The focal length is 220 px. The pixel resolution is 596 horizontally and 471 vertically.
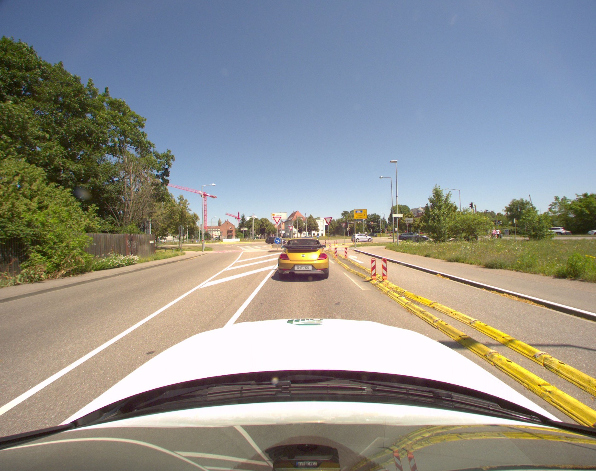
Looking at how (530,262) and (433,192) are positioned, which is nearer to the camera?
(530,262)

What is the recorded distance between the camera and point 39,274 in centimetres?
900

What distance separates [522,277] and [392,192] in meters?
27.7

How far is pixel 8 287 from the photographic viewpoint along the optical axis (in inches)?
311

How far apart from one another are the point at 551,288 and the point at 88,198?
24.5 m

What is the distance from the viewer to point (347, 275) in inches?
329

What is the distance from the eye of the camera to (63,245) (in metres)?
9.85

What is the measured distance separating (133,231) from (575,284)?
22.2 meters

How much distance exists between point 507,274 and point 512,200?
9389 centimetres

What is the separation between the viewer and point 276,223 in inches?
845

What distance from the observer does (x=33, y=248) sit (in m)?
9.19

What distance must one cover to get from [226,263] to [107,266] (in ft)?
20.4

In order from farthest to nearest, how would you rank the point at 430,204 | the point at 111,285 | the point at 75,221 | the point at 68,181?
the point at 430,204
the point at 68,181
the point at 75,221
the point at 111,285

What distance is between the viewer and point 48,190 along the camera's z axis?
10699mm

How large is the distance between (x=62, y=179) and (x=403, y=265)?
72.6 feet

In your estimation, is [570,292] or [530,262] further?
[530,262]

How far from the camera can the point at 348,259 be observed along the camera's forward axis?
44.0 ft

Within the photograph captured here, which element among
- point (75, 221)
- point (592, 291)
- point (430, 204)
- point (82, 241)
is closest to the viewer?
point (592, 291)

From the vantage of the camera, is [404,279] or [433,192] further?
[433,192]

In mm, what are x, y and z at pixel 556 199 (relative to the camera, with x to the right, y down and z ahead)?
(54429, -7422, 47657)

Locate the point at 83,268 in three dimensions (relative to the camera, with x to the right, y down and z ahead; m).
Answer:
(-11.28, 1.73, 11.50)

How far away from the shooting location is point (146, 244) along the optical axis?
17.3 meters

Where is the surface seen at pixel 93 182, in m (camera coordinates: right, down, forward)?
(-17.29, -4.21, 18.44)
